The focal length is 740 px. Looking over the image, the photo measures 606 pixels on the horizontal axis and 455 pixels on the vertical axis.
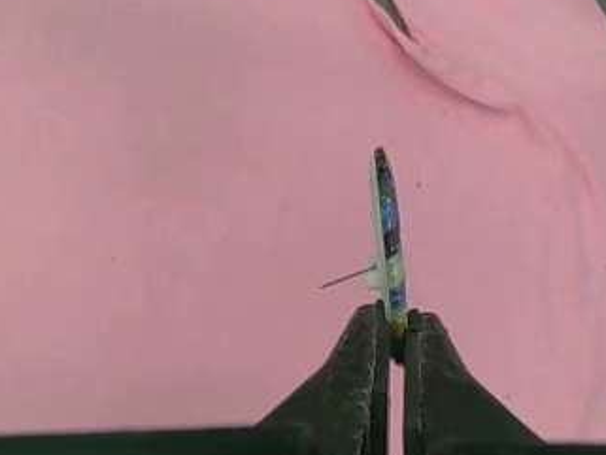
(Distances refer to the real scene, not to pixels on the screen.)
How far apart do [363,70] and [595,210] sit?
0.692ft

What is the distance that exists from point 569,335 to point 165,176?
0.302 m

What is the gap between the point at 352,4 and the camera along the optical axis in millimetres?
514

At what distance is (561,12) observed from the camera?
1.899ft

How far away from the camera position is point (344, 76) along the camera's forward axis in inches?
19.75

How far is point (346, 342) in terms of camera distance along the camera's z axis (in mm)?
123

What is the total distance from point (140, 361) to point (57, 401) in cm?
4.5

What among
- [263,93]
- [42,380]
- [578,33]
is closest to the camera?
[42,380]

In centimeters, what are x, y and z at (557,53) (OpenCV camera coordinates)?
(20.3, -13.9, 56.8)

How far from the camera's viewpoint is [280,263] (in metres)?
0.460

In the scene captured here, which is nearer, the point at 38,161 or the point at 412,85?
the point at 38,161

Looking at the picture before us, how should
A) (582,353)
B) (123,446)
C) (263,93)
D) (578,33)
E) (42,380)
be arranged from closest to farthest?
1. (123,446)
2. (42,380)
3. (263,93)
4. (582,353)
5. (578,33)

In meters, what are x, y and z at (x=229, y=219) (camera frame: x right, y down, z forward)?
(-0.043, -0.004, 0.455)

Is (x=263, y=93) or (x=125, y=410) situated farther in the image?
(x=263, y=93)

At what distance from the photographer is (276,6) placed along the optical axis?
0.495 m

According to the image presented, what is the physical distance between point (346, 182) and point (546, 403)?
8.27 inches

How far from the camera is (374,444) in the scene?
8.3 centimetres

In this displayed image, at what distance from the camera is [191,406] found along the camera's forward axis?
0.426 m

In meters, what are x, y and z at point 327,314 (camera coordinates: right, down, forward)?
(0.016, 0.054, 0.463)

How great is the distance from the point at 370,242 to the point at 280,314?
0.078 m

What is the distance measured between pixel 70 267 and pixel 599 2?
0.464m

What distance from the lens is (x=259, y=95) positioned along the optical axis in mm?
478
